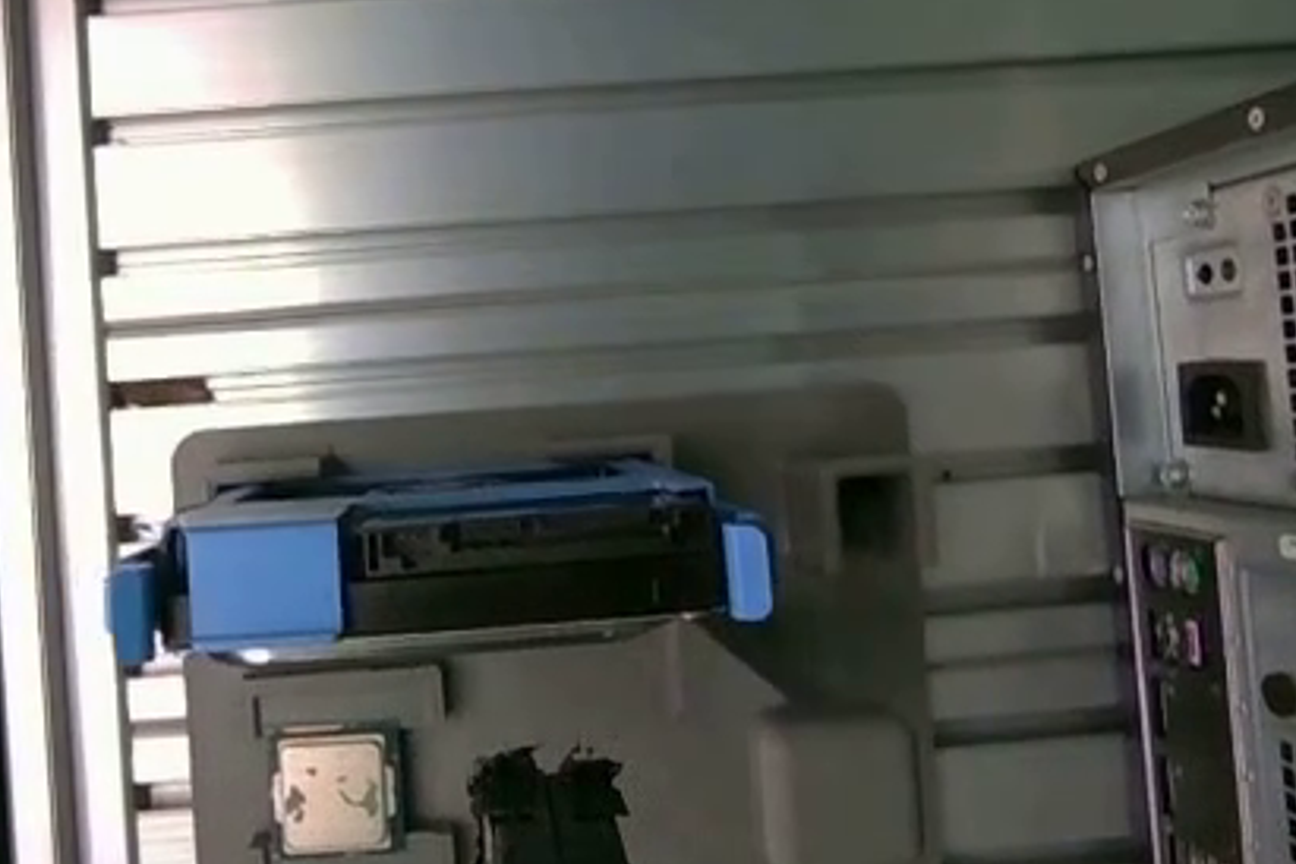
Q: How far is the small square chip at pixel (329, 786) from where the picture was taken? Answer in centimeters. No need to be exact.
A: 35 cm.
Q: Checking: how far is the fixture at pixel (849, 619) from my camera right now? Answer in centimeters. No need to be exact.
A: 37 cm.
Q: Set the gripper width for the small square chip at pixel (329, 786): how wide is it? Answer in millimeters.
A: 36 mm.
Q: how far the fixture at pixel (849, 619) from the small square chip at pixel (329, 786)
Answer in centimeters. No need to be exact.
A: 16 cm.
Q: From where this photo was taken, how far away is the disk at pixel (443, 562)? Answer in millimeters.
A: 219 mm.
